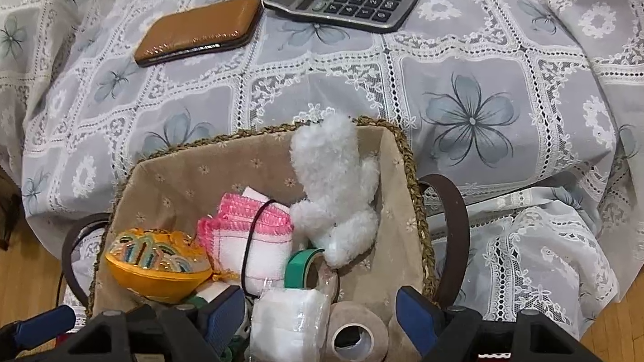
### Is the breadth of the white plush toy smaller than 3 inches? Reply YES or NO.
YES

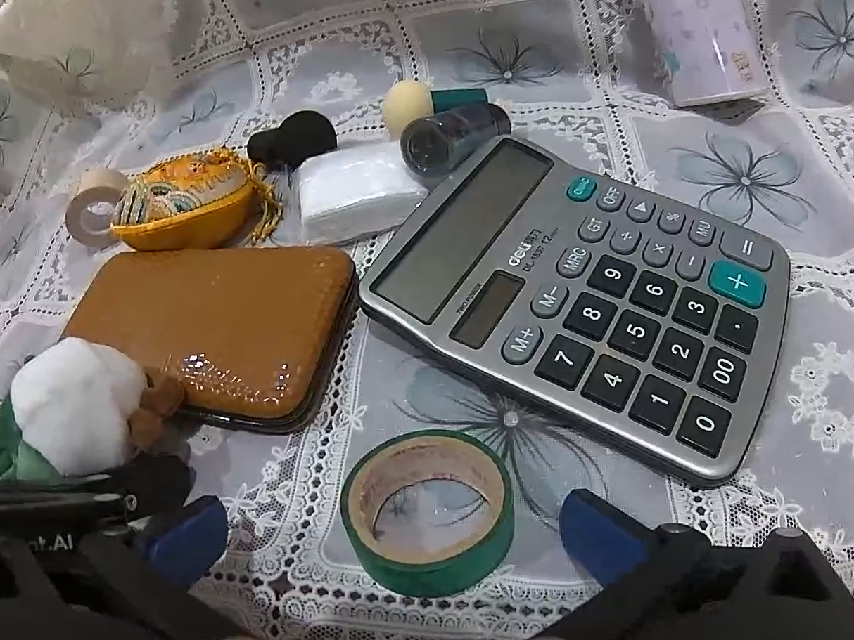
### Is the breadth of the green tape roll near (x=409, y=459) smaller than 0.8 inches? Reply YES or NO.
NO

